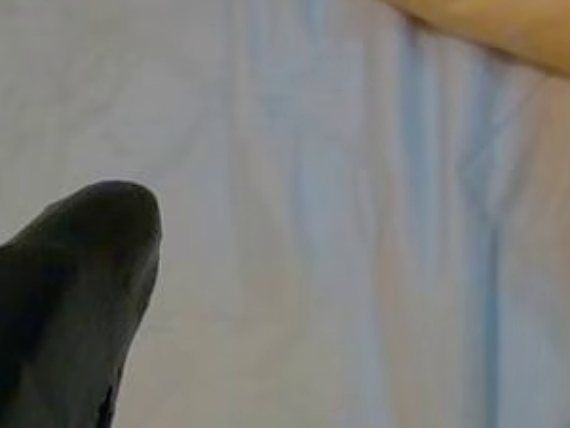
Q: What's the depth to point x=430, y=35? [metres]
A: 0.307 metres.
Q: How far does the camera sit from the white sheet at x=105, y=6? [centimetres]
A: 45.0 centimetres.
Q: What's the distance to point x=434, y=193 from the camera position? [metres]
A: 0.274 metres.
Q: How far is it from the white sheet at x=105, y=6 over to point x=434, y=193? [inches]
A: 10.3 inches.
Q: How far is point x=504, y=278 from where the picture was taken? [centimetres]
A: 24.6 centimetres.
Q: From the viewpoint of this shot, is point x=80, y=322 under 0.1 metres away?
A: Yes.
